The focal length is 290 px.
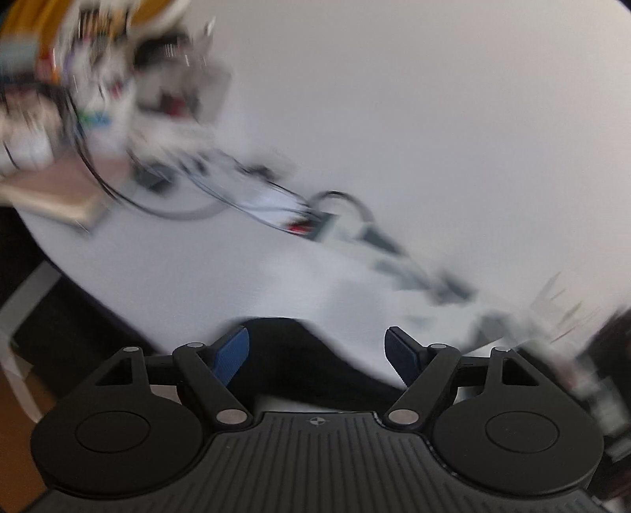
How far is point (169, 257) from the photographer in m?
0.258

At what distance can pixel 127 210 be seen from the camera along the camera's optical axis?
0.925 feet

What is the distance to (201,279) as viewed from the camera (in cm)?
25.5

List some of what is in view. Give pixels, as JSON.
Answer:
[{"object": "garment", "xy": [300, 363]}]

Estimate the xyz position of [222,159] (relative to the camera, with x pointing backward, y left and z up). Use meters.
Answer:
(-0.542, 0.188, 0.204)

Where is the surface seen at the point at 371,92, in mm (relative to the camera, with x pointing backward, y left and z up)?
(-486, -105, 321)

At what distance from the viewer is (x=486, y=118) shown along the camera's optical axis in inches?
17.30

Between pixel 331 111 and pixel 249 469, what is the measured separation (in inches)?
22.91

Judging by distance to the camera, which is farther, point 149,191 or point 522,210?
point 522,210

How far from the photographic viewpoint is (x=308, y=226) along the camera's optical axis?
0.491 m

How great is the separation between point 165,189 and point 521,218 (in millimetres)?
638

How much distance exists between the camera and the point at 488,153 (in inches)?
18.25

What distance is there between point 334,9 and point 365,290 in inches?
21.71

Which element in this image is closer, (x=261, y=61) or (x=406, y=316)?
(x=406, y=316)

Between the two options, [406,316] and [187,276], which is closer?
[187,276]

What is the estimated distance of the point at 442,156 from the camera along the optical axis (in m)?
0.494

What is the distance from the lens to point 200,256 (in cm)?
28.3

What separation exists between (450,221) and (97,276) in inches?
22.32
